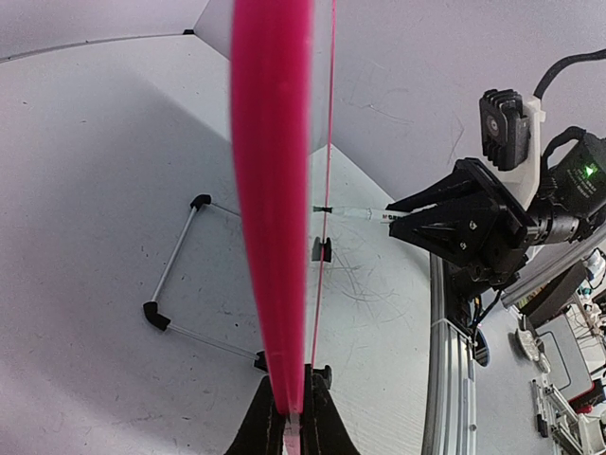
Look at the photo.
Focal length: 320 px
Q: If this image were shown on a transparent display and viewed from its front, is the pink strip located at 276,274 to the right or left of the marker located at 385,217?
A: Left
Q: If the marker located at 385,217 and the pink strip located at 276,274 were lined up directly in front of the lens without changing how far each is from it, which would stay fully visible, the marker located at 385,217 or the pink strip located at 276,274?
A: The pink strip
Q: If the pink strip located at 276,274 is tapped gently on its right side as the camera sees it, so it shifts a bit, are the marker located at 385,217 and the pink strip located at 276,274 further apart or closer together afterwards?
A: Further apart
